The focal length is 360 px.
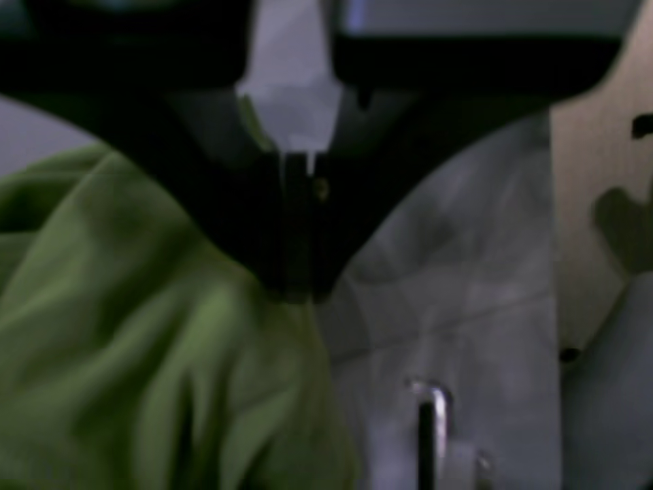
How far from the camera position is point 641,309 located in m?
0.720

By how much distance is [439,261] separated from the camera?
193 millimetres

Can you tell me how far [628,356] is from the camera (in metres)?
0.691

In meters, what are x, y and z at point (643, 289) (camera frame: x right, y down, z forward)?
(0.582, 0.082, 0.739)

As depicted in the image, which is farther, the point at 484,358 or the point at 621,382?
the point at 621,382

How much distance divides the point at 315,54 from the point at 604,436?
778mm

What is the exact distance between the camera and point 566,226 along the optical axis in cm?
117.8

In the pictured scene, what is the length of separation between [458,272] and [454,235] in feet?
0.065

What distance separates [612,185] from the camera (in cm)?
119.1

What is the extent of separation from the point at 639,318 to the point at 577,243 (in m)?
0.552

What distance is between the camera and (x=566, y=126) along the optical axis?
109.3 cm

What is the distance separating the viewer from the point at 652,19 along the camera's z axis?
110.2 centimetres

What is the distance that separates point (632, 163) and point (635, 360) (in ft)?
2.521

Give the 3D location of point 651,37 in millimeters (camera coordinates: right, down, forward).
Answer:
(923, -590, 1113)

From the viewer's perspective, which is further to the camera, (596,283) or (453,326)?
(596,283)

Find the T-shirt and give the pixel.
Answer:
(90, 327)

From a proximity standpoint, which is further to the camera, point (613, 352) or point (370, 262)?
point (613, 352)

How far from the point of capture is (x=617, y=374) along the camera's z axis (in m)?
0.683
